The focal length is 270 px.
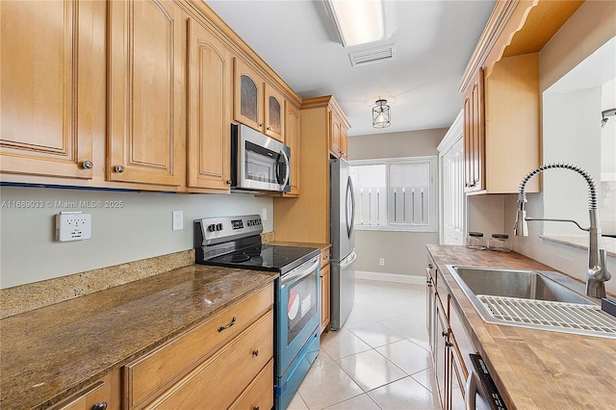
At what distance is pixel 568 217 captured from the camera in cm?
163

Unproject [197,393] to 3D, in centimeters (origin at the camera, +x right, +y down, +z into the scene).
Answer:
(-40, 68, 98)

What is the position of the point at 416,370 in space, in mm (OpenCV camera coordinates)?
(828, 1263, 2053)

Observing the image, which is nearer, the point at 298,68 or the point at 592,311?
the point at 592,311

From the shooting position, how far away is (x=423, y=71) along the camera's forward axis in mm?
2367

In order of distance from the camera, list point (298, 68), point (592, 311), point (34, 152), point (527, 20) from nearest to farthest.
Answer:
point (34, 152), point (592, 311), point (527, 20), point (298, 68)

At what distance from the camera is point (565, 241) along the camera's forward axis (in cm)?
146

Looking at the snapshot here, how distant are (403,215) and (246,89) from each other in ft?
10.9

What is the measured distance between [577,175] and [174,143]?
7.55 ft

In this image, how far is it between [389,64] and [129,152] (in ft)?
6.74

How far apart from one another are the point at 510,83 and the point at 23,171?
252 cm

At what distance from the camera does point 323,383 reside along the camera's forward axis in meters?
1.92

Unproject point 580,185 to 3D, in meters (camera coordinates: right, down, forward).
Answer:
(1.65, -0.12, 1.62)

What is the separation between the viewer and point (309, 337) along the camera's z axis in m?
2.05

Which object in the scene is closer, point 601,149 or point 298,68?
point 601,149

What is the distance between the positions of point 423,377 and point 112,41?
2630 mm

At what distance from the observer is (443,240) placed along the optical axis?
3.96m

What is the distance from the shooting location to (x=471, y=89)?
6.94 feet

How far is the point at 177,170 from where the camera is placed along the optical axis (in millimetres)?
1342

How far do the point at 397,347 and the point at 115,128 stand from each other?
256cm

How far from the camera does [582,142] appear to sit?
1.63 m

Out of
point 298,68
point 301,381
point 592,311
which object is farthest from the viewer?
point 298,68
